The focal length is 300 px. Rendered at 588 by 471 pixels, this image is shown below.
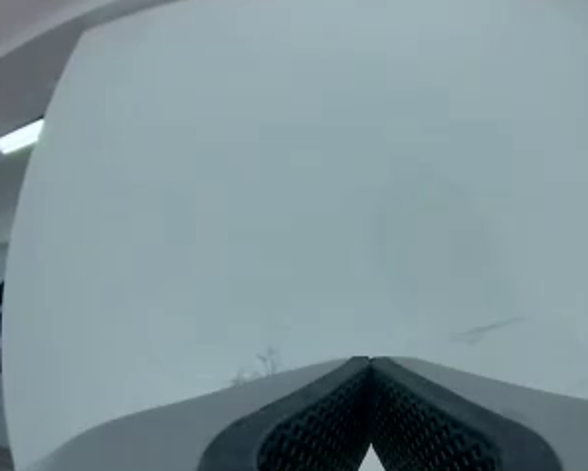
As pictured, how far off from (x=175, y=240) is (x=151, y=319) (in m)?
0.143

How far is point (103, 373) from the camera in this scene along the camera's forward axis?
1.619 ft

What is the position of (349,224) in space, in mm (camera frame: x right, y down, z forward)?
(93, -18, 501)

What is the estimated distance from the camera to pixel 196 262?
0.526 m

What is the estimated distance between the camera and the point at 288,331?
46.5 centimetres

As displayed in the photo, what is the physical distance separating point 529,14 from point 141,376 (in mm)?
1379

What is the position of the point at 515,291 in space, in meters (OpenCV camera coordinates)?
(0.365, 0.103, 0.413)

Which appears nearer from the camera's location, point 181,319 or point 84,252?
point 181,319

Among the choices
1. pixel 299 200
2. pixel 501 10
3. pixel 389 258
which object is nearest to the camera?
pixel 389 258

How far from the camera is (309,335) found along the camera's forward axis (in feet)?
1.502

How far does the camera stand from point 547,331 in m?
0.381

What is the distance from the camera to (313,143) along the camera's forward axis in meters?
0.562

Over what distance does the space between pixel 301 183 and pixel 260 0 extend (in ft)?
2.156

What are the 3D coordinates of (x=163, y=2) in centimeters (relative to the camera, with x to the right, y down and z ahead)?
(-46.8, -74.6, 82.3)

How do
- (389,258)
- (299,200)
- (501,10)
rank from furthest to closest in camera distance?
(501,10) → (299,200) → (389,258)

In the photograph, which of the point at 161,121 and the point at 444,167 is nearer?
the point at 444,167

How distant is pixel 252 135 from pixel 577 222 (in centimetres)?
67.9

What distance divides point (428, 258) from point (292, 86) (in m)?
0.465

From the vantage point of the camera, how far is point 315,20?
27.26 inches

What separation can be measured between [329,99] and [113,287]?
56.1 cm

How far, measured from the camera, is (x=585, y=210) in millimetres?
423

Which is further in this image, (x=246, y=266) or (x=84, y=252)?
(x=84, y=252)

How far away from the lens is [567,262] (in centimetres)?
40.5
